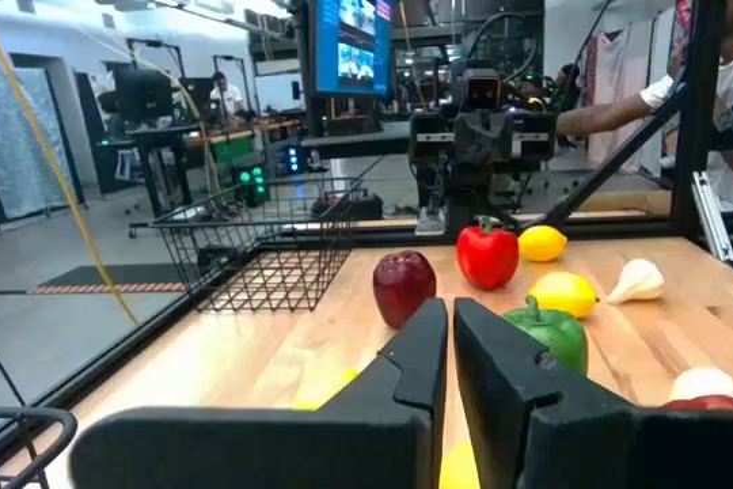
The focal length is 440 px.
Input: Depth reading at the red pepper at (489, 258)? Answer in a sentence.
Output: The scene depth at the red pepper at (489, 258) is 547 mm.
Input: Report the depth value at the lemon at (543, 242). Answer in a sentence.
Output: The lemon at (543, 242) appears at a camera distance of 640 mm.
Input: Quick one: is the red pepper at (489, 258) under 50 mm wide?
Output: No
Input: Please estimate how far the red pepper at (489, 258) lies from the lemon at (543, 242). Answer in a sentence.
Output: The 3D distance between the red pepper at (489, 258) and the lemon at (543, 242) comes to 135 mm.
